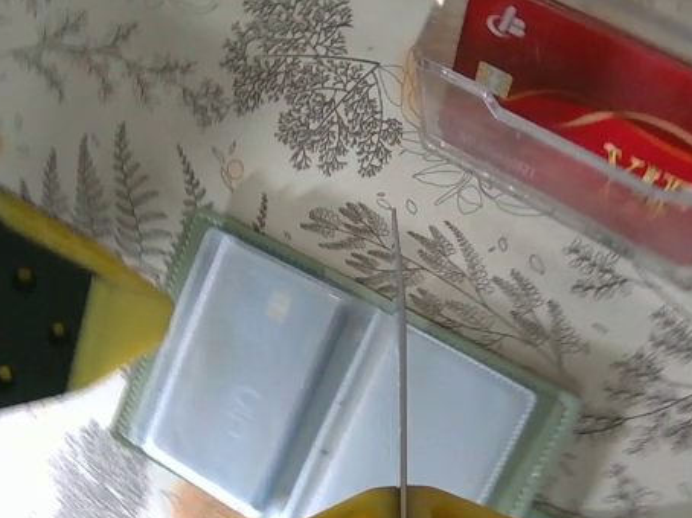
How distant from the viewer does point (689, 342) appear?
0.584 feet

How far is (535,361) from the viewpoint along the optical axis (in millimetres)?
195

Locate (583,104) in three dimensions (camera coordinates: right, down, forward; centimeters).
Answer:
(6.4, -4.2, 15.8)

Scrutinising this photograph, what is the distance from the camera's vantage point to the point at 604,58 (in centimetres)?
14.7

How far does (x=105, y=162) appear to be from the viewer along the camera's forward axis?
0.259m

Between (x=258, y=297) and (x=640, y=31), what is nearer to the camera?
(x=640, y=31)

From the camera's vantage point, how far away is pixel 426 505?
0.080 m

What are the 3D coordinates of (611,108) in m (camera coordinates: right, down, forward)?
(0.071, -0.040, 0.154)

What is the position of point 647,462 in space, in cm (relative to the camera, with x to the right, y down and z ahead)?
(9.8, 6.6, 18.2)

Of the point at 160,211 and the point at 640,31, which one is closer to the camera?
the point at 640,31

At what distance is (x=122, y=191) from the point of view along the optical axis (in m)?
0.256

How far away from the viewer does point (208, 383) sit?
22.9 centimetres

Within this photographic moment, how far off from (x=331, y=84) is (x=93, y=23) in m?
0.112

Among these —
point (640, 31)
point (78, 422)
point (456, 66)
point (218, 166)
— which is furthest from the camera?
point (78, 422)

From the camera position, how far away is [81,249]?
0.603ft

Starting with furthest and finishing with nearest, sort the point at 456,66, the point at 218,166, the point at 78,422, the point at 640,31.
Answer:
the point at 78,422 → the point at 218,166 → the point at 456,66 → the point at 640,31

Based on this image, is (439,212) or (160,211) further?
(160,211)

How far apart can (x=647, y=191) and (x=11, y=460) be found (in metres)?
0.290

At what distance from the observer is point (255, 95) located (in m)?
0.233

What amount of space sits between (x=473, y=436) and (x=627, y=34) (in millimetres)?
129

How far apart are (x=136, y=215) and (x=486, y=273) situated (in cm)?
14.6

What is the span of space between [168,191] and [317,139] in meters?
0.068

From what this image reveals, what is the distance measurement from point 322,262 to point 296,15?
0.092 meters
